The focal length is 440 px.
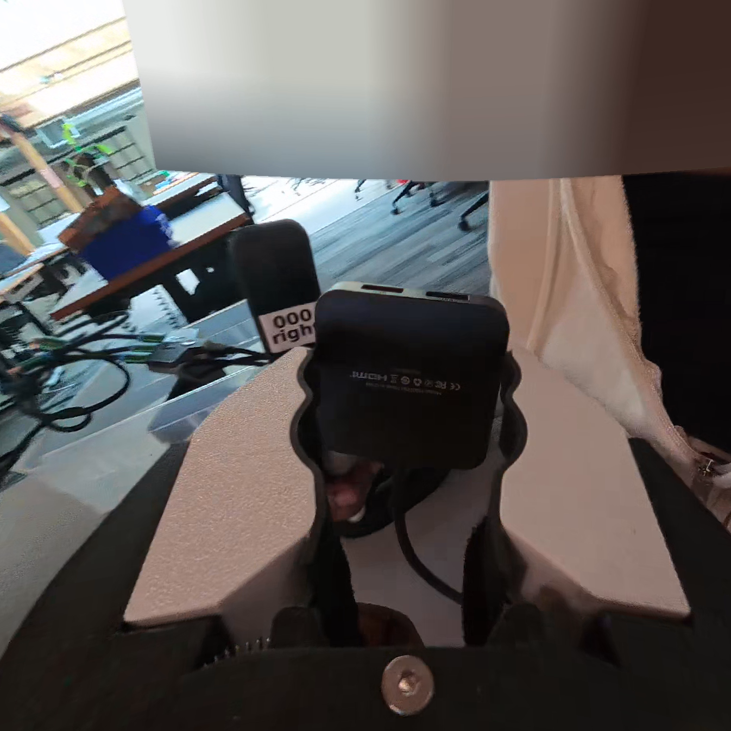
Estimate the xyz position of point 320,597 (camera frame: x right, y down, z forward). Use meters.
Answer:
(-0.026, 0.144, 0.270)

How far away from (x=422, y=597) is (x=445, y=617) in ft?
0.069

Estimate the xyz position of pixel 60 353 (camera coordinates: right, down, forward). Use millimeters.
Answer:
(-357, -13, 566)

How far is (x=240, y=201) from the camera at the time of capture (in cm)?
215.2

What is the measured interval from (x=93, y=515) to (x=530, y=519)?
23.95 inches

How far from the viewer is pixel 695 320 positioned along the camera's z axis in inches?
7.56

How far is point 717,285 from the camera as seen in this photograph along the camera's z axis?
184 mm

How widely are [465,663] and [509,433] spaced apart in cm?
5.6

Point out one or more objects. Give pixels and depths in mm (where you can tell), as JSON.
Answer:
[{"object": "table", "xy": [77, 460], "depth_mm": 482}, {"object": "thin black cord", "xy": [413, 556]}, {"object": "switch", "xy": [407, 379], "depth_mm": 130}]

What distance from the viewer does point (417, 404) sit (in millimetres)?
133

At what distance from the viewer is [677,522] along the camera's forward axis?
0.066 meters

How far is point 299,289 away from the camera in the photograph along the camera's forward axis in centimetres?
27.4

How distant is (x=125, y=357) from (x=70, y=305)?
1.319 metres

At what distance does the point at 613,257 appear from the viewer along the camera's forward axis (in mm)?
205

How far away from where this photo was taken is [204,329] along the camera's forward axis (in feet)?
2.078
